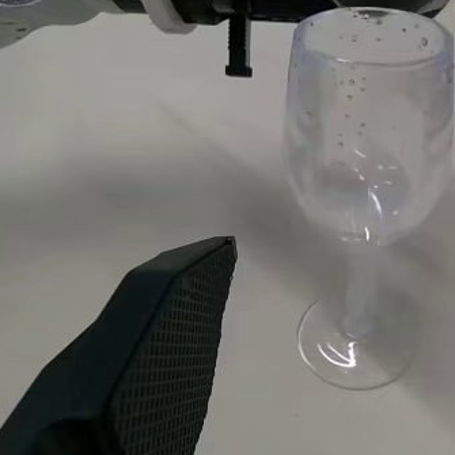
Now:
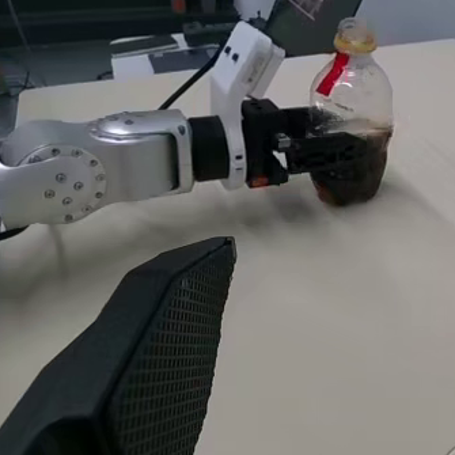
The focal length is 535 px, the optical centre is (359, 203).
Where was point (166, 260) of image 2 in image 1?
on the gripper
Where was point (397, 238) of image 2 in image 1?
[240, 145]
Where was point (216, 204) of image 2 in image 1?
[45, 142]
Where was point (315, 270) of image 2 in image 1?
[160, 186]
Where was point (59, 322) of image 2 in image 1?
out of view
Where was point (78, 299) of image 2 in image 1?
out of view
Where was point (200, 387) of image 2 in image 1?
on the gripper
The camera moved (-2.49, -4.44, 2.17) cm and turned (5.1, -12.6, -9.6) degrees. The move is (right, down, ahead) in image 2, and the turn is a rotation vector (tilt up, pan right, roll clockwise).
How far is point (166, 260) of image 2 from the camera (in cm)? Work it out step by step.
Match in image 1: it moves with the camera, so can't triangulate
Estimated depth ≈ 8.1 cm
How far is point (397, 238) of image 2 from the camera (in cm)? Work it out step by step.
Match in image 1: (240, 145)
Lens distortion: small
With the camera's turn undone = (240, 145) rotated by (-5.1, 12.6, 9.6) degrees = (366, 185)
Shift in y = 185 − 238 = -53 px
Pixels from centre = 185 − 203 = -18 px
Depth = (focal length × move down − pixels from centre × move ahead) / shift = (535 × (-4.44) − (-18) × 2.17) / (-53) = (-2375.4 − (-39.06)) / (-53) = -2336.34 / (-53) = 44.1 cm
